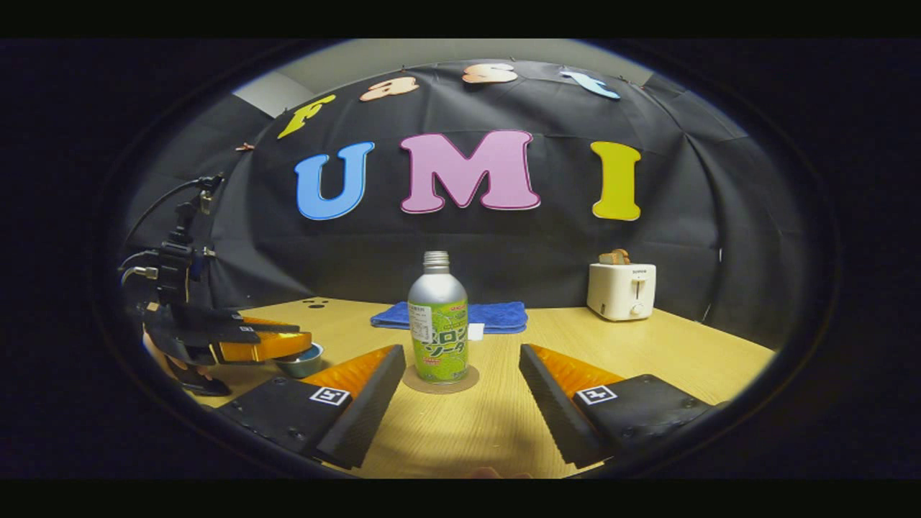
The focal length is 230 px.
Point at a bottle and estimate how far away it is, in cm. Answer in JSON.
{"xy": [438, 324], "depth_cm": 23.4}
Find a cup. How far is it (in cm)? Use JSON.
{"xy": [302, 361], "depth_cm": 20.9}
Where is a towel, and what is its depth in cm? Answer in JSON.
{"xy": [496, 316], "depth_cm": 49.8}
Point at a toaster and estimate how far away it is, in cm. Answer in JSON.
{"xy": [622, 290], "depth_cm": 39.8}
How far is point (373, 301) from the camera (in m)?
0.689
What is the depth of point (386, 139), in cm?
57.2
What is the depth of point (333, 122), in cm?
53.0
